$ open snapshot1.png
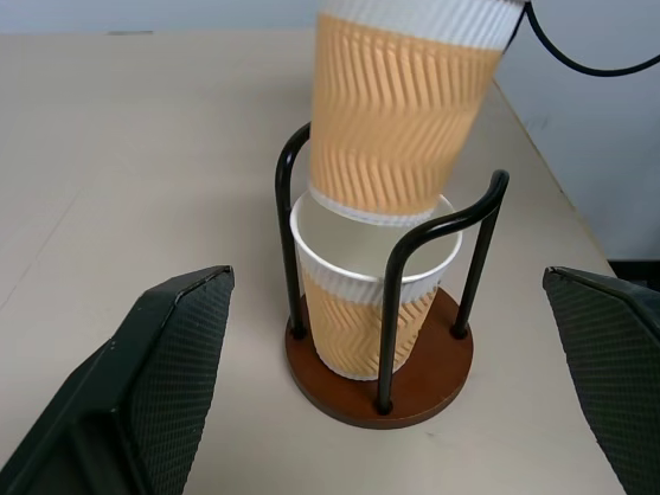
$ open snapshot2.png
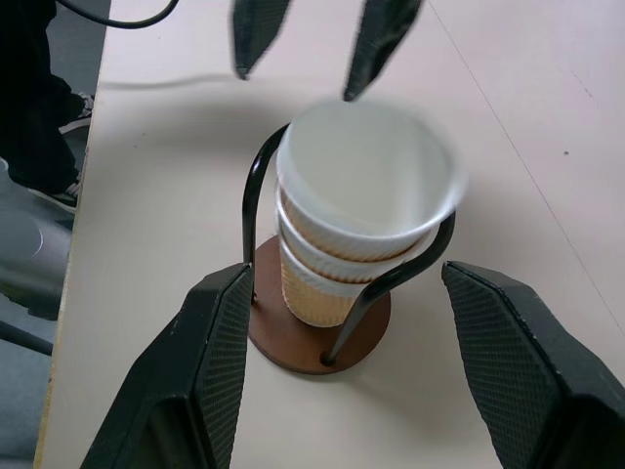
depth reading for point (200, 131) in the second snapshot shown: 340 millimetres
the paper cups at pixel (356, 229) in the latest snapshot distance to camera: 134 millimetres
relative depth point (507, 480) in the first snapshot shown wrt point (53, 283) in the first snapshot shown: -97 millimetres
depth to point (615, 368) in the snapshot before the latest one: 78 millimetres
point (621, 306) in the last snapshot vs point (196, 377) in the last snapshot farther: point (621, 306) in the last snapshot
